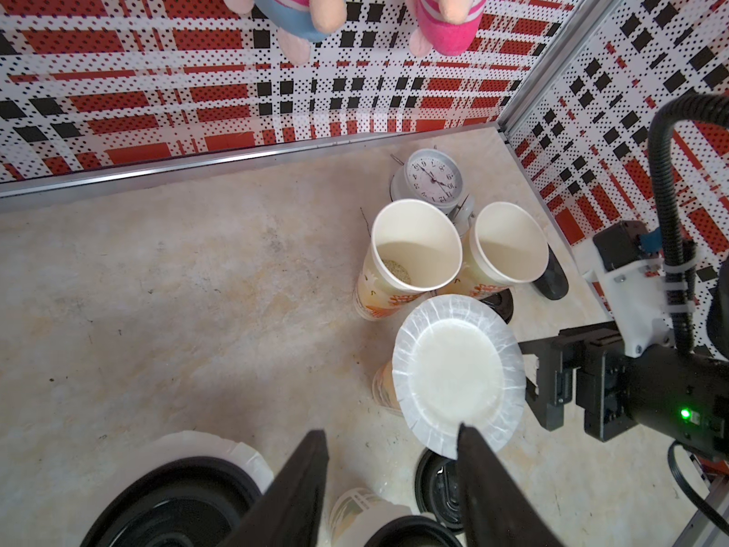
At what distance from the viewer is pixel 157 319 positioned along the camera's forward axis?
36.9 cm

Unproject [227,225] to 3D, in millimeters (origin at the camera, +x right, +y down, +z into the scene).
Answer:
(-179, -60, 425)

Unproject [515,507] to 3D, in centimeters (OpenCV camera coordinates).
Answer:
(3.1, 4.5, 6.1)

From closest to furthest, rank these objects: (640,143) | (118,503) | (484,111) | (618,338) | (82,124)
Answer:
(118,503)
(618,338)
(82,124)
(640,143)
(484,111)

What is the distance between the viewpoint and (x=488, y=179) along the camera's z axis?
1.867ft

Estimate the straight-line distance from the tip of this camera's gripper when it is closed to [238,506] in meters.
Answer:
0.13

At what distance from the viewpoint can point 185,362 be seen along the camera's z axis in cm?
35.9

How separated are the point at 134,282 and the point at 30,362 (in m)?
0.11

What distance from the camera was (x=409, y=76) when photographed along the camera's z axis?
1.648ft

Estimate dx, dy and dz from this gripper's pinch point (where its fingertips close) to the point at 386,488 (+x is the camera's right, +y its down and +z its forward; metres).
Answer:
(0.018, 0.183, 0.262)

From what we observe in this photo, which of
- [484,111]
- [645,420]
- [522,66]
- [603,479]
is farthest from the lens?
[484,111]

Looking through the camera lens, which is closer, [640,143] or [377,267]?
[377,267]

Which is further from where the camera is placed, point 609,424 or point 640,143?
point 640,143

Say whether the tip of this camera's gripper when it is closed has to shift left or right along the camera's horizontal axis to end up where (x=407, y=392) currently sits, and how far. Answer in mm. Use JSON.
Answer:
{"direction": "right", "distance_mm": 25}

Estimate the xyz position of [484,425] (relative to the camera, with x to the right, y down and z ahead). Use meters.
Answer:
(0.095, 0.111, 0.235)

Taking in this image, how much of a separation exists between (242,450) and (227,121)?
1.386 feet

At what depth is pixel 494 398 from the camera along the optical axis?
24.5 centimetres

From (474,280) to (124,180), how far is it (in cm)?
45.3

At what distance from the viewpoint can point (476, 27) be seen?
0.31 m

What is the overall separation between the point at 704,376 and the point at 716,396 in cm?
1.3

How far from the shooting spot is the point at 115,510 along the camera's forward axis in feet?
0.55

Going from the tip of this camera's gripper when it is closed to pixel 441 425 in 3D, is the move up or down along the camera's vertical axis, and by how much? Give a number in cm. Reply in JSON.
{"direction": "down", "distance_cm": 5.7}

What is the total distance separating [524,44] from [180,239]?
62.5cm

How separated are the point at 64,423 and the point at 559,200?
2.674ft

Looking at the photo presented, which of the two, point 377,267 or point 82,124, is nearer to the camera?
point 377,267

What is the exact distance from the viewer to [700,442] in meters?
0.17

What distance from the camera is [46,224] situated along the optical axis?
37.9 cm
